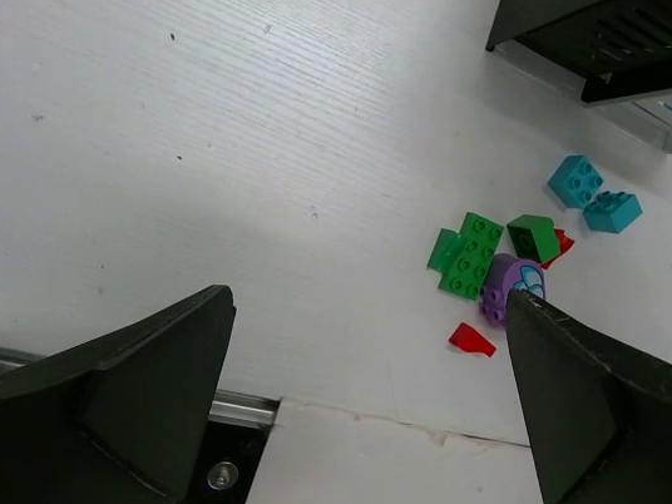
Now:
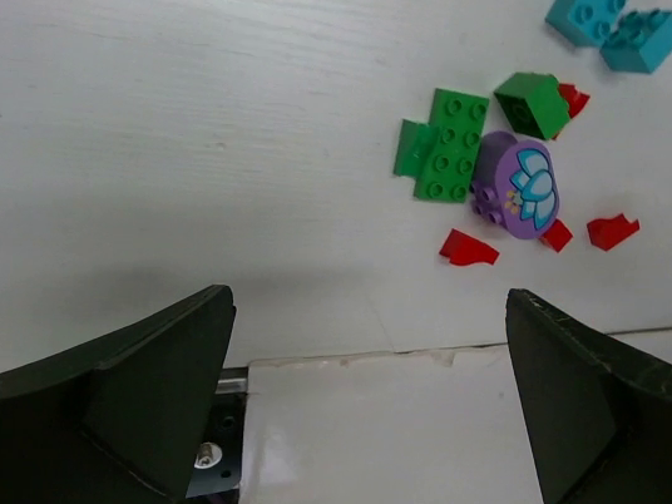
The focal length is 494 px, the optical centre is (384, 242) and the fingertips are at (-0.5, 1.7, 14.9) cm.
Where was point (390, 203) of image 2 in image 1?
[420, 289]
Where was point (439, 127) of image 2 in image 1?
[467, 237]
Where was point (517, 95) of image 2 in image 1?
[524, 227]
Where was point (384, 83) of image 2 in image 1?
[434, 200]
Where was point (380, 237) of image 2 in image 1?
[407, 314]
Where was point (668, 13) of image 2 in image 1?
[630, 195]
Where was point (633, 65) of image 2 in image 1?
[605, 226]
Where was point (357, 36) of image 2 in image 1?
[422, 165]
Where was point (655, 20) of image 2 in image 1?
[621, 198]
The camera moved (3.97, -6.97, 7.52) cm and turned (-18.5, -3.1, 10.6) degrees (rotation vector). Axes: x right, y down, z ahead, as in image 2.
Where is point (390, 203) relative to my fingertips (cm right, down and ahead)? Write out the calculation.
Same point in image 1: (420, 289)
Lens distortion: small
With the camera's turn undone = (420, 289) rotated by (18.5, 3.1, -10.6) degrees = (441, 118)
Disparity in y = 118 - 203 = -85 px
Pixels from centre = 118 - 242 = -124 px
Depth = (focal length * move down - pixels from centre * move ahead) / disparity = (494 * (-6.97) - (-124) * 7.52) / (-85) = (-3443.18 - (-932.48)) / (-85) = -2510.7 / (-85) = 29.5 cm
Right of the camera = (x - centre x) * depth / focal length = (390 - 384) * 29.5 / 494 = 0.4 cm
Down from the camera = (y - centre y) * depth / focal length = (203 - 242) * 29.5 / 494 = -2.3 cm
Offset = (right, down, depth) - fingertips = (0.4, -2.3, 29.5) - (-0.5, 1.7, 14.9) = (0.9, -4.0, 14.6) cm
Between the fingers? no
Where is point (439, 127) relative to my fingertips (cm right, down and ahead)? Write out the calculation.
Same point in image 1: (467, 237)
Lens distortion: small
With the camera's turn undone = (467, 237) rotated by (18.5, 3.1, -10.6) degrees = (483, 52)
Disparity in y = 52 - 127 = -75 px
Pixels from centre = 52 - 242 = -190 px
Depth = (focal length * move down - pixels from centre * move ahead) / disparity = (494 * (-6.97) - (-190) * 7.52) / (-75) = (-3443.18 - (-1428.8)) / (-75) = -2014.38 / (-75) = 26.9 cm
Right of the camera = (x - centre x) * depth / focal length = (439 - 384) * 26.9 / 494 = 3.0 cm
Down from the camera = (y - centre y) * depth / focal length = (127 - 242) * 26.9 / 494 = -6.3 cm
Offset = (right, down, depth) - fingertips = (3.0, -6.3, 26.9) - (-0.5, 1.7, 14.9) = (3.5, -8.0, 12.0) cm
Between the fingers? no
